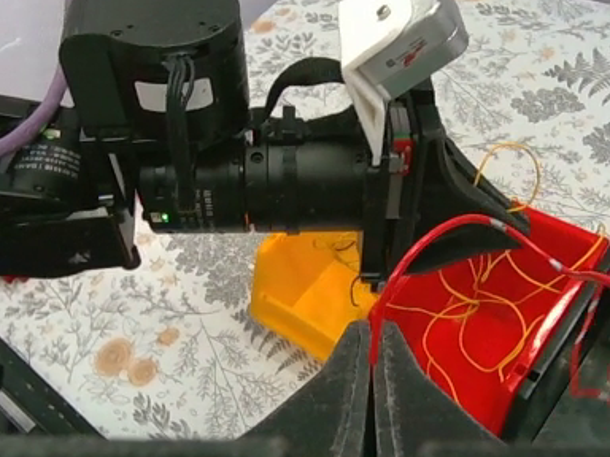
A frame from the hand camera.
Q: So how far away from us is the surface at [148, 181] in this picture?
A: 29.8 cm
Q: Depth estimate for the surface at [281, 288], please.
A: 55.4 cm
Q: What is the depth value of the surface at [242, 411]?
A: 52.7 cm
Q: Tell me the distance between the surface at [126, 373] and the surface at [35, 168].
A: 34.9 cm
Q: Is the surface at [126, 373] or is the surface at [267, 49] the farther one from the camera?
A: the surface at [267, 49]
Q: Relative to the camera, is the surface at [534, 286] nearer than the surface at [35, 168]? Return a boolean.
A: false
